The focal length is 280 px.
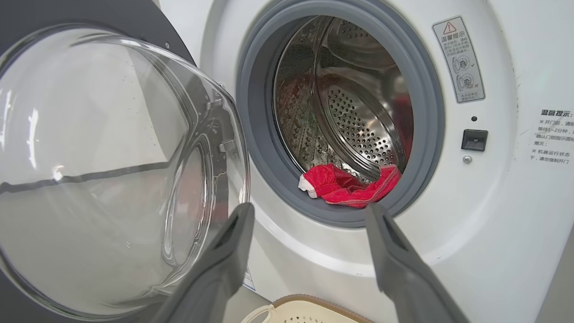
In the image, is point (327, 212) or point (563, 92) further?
point (327, 212)

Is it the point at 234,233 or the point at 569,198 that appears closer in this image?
the point at 234,233

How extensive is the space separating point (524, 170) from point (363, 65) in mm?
529

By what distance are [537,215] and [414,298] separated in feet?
0.936

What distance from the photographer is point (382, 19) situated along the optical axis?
0.308 metres

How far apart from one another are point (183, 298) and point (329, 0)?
35.4 cm

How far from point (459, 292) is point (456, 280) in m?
0.020

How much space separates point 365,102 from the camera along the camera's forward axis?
74.4 cm

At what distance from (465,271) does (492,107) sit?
0.634 feet

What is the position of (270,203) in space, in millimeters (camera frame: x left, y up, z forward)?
(33, -83, 548)

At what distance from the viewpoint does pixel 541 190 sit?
0.244 meters

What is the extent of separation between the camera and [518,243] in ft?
0.885

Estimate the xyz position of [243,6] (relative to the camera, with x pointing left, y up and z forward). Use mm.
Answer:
(62, 221, 424)

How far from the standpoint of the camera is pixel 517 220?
0.867 ft

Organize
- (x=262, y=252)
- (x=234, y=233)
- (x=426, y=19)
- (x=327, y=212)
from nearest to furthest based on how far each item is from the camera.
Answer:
1. (x=234, y=233)
2. (x=426, y=19)
3. (x=327, y=212)
4. (x=262, y=252)

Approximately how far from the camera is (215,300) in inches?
2.77

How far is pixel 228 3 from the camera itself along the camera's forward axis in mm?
439

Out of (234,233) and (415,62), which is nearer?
(234,233)

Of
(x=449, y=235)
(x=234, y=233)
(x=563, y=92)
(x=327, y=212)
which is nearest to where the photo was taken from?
(x=234, y=233)

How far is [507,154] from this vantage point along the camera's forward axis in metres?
0.263

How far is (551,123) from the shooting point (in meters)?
0.226

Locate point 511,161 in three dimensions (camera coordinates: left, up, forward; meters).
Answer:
(-0.213, 0.000, 0.254)

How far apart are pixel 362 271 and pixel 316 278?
107 millimetres
